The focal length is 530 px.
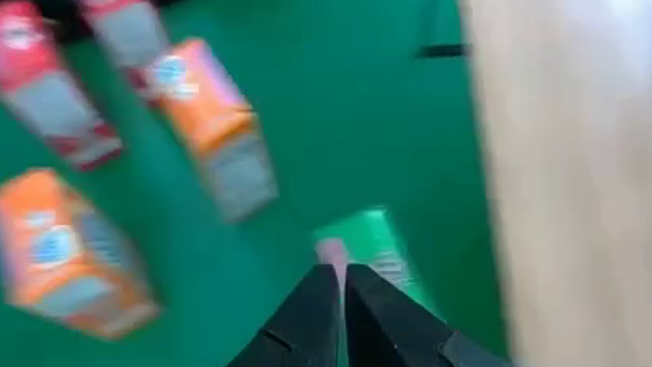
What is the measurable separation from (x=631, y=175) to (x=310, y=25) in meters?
0.320

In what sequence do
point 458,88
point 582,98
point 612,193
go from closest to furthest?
1. point 612,193
2. point 582,98
3. point 458,88

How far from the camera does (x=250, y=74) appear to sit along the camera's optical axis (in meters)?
0.472

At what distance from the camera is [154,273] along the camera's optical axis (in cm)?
39.8

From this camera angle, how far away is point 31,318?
39.1 centimetres

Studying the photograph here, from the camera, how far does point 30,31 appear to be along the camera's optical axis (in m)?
0.351

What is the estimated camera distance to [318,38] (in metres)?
0.484

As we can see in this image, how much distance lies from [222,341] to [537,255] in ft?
0.756

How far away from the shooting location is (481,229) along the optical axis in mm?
395

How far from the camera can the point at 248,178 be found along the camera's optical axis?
36.9 centimetres

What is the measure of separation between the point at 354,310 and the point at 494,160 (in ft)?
0.615

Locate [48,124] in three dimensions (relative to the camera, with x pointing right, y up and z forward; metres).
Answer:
(-0.201, 0.042, 0.373)

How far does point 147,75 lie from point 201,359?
225 mm

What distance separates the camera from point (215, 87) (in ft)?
1.040

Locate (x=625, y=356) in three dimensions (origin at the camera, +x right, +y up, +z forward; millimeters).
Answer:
(120, -69, 215)

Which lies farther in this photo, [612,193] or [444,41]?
[444,41]

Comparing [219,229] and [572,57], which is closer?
[572,57]

